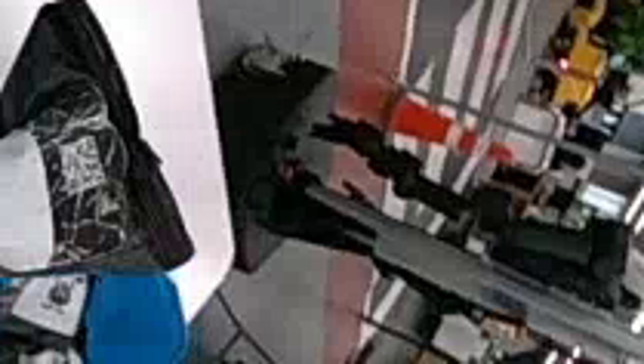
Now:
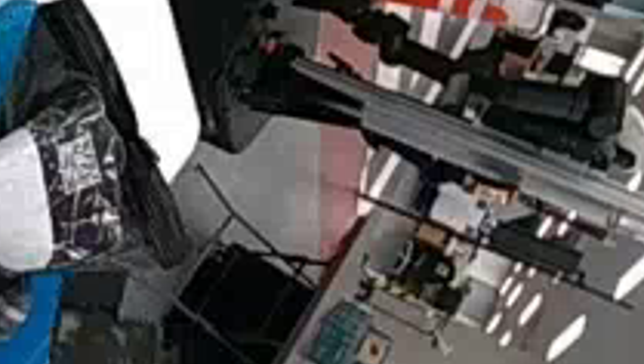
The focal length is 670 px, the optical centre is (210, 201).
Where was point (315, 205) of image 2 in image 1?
[322, 327]
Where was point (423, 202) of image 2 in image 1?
[426, 329]
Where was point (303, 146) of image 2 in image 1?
[313, 269]
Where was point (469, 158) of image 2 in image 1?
[478, 292]
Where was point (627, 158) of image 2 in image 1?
[631, 301]
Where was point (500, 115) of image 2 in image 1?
[508, 252]
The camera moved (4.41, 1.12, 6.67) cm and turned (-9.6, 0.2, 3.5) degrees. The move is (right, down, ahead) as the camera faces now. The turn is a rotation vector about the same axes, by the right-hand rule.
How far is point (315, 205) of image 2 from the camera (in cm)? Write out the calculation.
Same point in image 1: (322, 327)
Lens distortion: small
Without the rotation = (322, 327) rotated by (9.6, -0.2, -3.5) degrees = (322, 206)
Parallax in x = 322 - 315 = 7 px, too small to triangulate
Depth ~ 495.9 cm
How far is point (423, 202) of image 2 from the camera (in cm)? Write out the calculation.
Same point in image 1: (426, 329)
Lens distortion: small
Without the rotation = (426, 329) rotated by (9.6, -0.2, -3.5) degrees = (424, 202)
Parallax in x = 424 - 423 = 1 px, too small to triangulate
Depth ~ 817.0 cm
